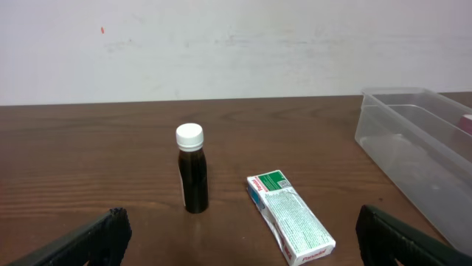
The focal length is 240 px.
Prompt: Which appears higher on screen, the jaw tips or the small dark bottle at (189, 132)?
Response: In the image, the small dark bottle at (189, 132) appears higher than the jaw tips.

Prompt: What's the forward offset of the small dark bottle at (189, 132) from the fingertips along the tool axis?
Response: That'd be 16.2 centimetres.

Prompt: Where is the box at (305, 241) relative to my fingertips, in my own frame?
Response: 7.0 centimetres to the right, 13.3 centimetres down and 9.9 centimetres forward to get there.

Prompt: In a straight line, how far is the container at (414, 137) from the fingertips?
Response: About 31.6 centimetres.

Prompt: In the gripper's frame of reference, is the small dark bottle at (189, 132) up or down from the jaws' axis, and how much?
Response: The up/down offset of the small dark bottle at (189, 132) from the tool axis, in the gripper's frame, is 4.1 centimetres down.

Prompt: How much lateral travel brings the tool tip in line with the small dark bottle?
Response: I'd say 5.2 centimetres to the left.

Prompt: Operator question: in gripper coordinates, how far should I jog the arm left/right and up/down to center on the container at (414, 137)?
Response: The in-plane displacement from the gripper axis to the container at (414, 137) amounts to 23.0 centimetres to the right and 6.9 centimetres down.

